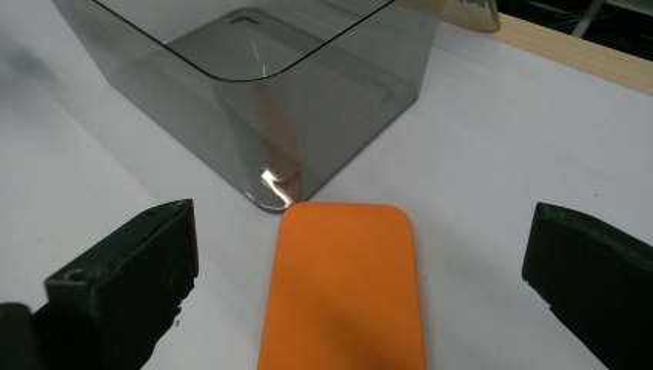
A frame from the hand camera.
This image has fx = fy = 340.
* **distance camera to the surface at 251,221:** 8.0in.
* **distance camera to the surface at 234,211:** 8.1in.
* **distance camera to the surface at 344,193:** 8.4in.
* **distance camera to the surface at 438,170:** 8.8in.
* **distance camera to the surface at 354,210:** 7.7in.
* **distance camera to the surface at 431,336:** 6.4in.
